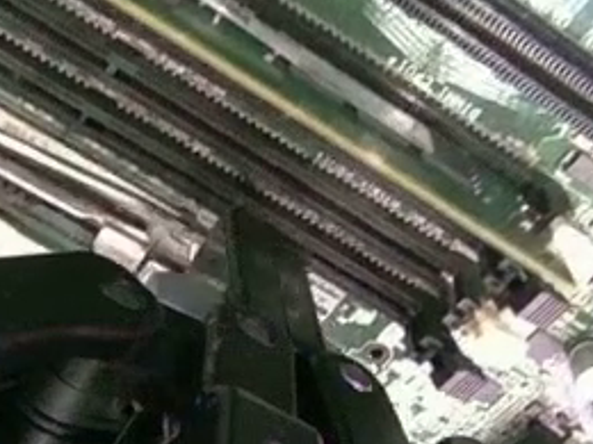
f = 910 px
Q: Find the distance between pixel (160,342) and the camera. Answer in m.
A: 0.12
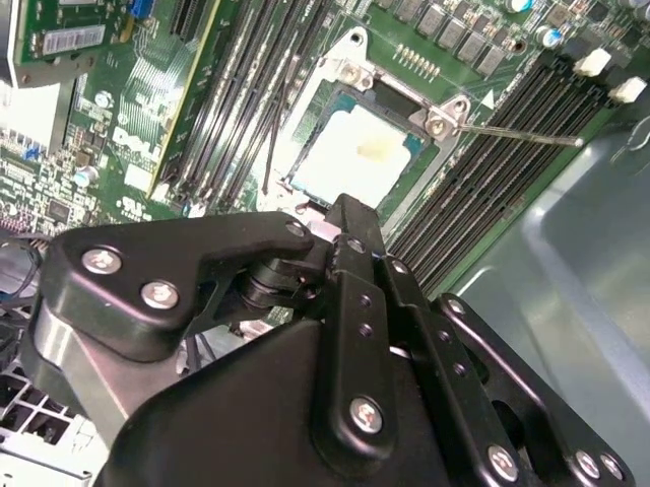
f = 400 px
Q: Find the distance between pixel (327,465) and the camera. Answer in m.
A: 0.06
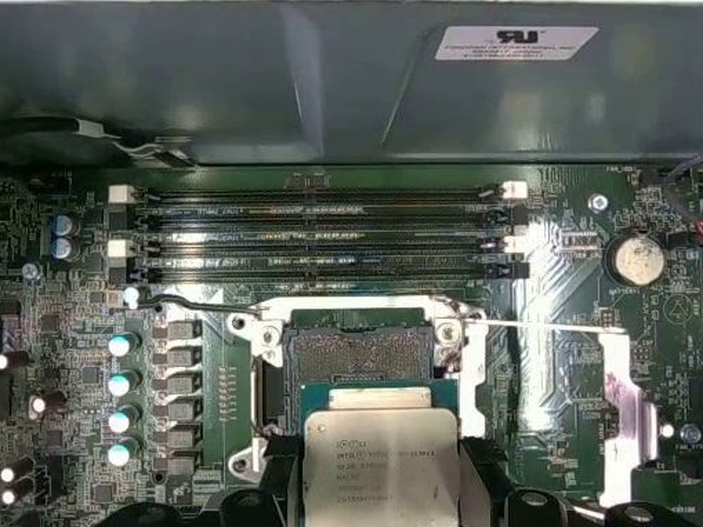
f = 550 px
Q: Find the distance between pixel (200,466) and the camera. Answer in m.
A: 0.22
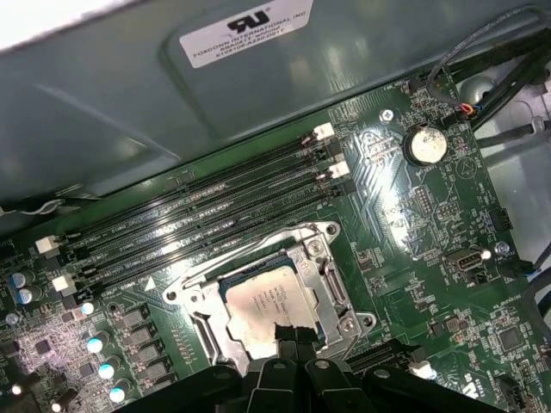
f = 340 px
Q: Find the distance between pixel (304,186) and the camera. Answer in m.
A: 0.19
